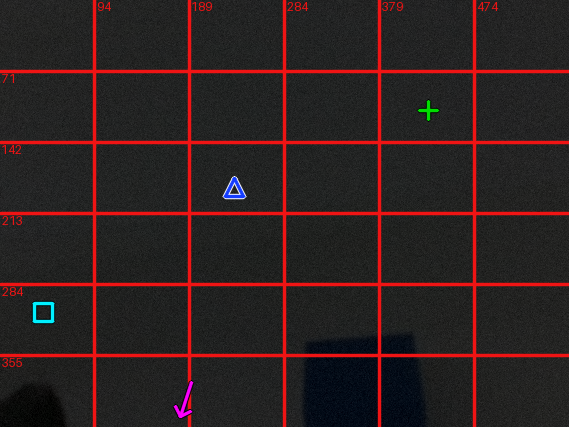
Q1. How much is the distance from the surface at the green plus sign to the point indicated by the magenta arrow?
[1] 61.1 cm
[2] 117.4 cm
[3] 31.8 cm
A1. 3

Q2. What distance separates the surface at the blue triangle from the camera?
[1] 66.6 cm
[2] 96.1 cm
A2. 1

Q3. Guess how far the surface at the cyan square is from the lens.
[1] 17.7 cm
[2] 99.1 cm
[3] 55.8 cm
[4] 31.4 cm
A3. 3

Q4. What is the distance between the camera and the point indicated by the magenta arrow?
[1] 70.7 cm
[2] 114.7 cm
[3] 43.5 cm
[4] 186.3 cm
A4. 3

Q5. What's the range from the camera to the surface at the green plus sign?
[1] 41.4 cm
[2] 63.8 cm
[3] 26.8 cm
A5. 2

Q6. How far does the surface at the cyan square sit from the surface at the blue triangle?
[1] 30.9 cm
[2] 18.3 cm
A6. 2

